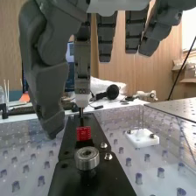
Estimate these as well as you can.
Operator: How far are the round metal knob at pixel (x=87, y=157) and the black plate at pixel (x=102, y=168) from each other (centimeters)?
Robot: 2.3 centimeters
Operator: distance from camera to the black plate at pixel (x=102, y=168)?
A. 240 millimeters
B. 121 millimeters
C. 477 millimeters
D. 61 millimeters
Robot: B
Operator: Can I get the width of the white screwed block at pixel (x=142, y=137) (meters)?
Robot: 0.026 meters
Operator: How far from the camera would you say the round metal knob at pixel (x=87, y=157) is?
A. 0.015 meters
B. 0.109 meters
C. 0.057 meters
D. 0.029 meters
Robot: B
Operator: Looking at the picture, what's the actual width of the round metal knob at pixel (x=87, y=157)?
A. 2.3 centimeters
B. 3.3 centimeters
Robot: A
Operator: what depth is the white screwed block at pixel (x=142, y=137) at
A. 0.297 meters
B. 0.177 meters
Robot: B
